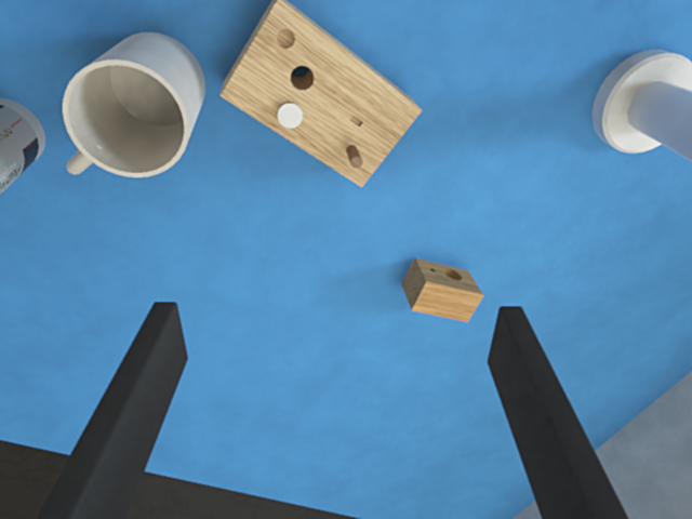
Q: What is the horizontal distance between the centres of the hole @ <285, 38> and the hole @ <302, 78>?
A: 3 centimeters
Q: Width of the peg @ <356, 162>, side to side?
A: 1 centimeter
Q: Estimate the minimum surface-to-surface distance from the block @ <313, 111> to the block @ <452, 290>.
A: 12 centimeters
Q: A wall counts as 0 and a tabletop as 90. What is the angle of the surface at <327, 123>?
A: 90 deg
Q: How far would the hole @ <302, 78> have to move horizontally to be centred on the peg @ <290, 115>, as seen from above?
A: 3 centimeters
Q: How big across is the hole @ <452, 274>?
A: 2 centimeters
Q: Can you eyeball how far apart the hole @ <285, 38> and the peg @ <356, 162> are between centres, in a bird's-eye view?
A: 10 centimeters
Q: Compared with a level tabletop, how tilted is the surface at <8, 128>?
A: 90 deg
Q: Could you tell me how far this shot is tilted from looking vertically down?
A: 34 deg
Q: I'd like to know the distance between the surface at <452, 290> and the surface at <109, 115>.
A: 34 centimeters
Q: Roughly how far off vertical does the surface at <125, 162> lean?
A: 0 deg
